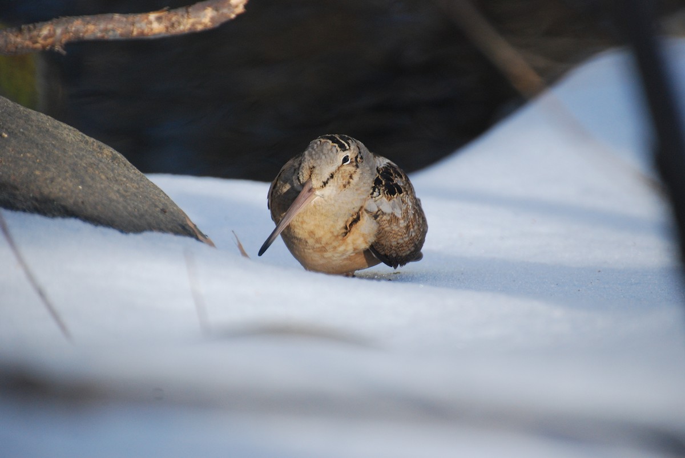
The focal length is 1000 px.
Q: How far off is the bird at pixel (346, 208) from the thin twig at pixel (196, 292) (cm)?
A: about 21.3 centimeters
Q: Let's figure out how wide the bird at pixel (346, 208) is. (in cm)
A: about 10.1 centimeters
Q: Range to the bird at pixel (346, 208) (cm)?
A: about 75.4 centimeters
